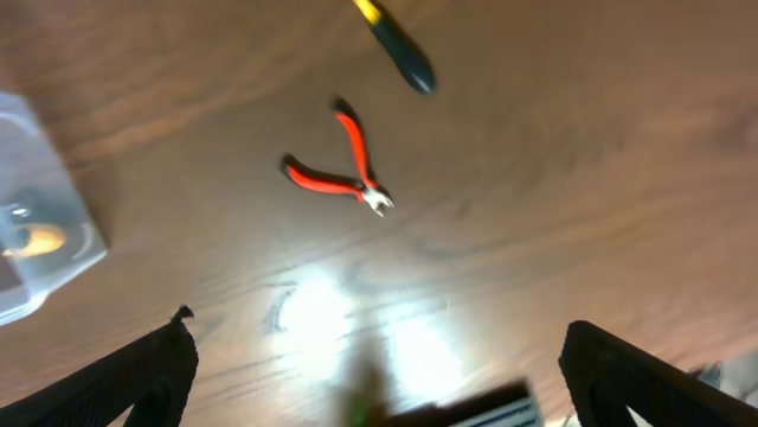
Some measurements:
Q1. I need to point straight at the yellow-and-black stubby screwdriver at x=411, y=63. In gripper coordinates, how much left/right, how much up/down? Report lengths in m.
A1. Shift 0.029 m to the right and 0.050 m up.

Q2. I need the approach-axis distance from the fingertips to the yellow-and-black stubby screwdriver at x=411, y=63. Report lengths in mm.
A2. I'd say 276 mm.

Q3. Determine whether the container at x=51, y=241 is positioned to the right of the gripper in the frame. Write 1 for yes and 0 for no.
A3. 0

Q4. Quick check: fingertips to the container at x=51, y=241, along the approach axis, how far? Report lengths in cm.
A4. Close to 24.3 cm.

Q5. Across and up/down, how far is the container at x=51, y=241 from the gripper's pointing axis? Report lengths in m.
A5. In the gripper's own frame, pointing the fingers straight at the container at x=51, y=241 calls for a shift of 0.310 m to the left and 0.104 m down.

